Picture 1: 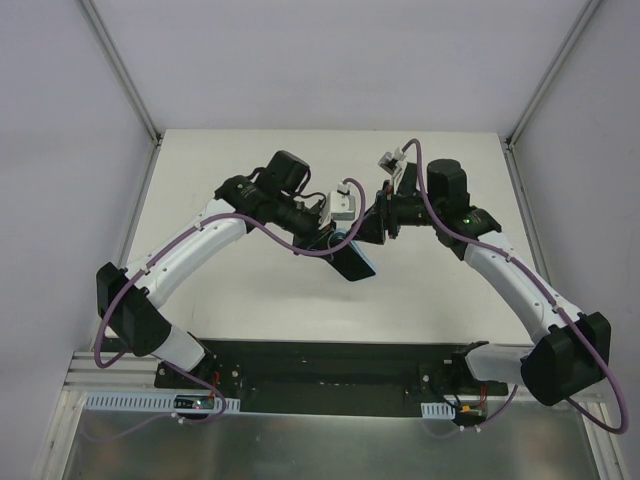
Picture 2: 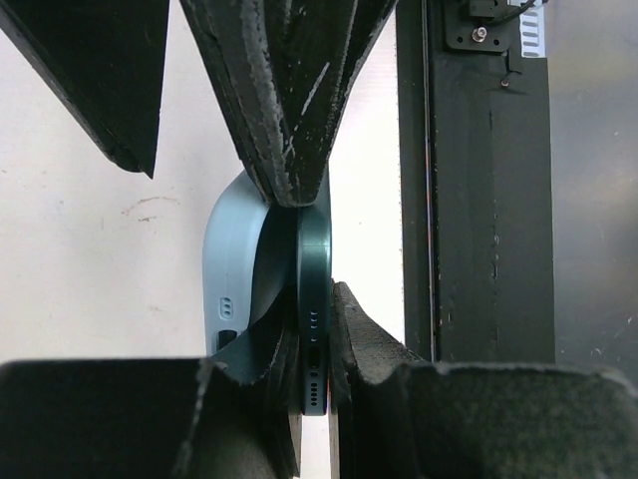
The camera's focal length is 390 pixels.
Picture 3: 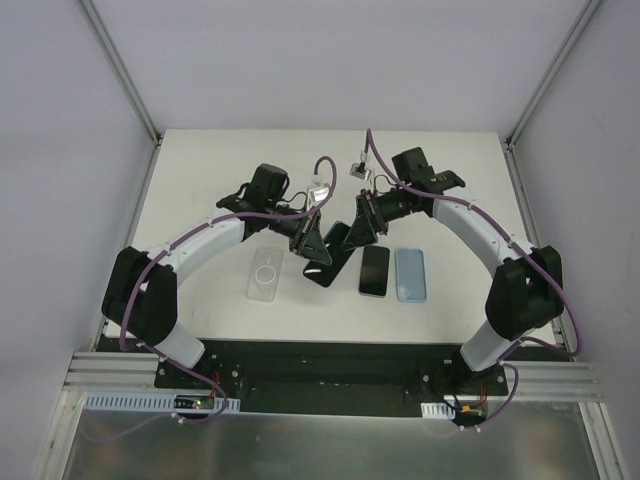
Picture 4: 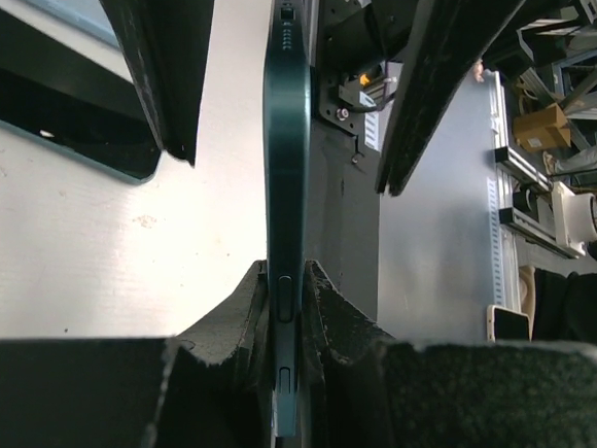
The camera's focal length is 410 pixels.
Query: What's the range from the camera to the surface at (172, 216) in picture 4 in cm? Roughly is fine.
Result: 31 centimeters
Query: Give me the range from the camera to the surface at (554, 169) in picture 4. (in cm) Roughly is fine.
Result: 379 centimeters
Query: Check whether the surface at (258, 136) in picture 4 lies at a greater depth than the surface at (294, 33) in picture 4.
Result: yes
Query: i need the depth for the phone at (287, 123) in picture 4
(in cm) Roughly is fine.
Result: 7 centimeters
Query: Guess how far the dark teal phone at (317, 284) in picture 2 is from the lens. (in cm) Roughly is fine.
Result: 10 centimeters
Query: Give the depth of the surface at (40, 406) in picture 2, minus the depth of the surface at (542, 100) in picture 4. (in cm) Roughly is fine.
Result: -338 centimeters
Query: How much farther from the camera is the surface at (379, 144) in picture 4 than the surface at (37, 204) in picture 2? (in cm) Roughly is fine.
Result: 19 centimeters
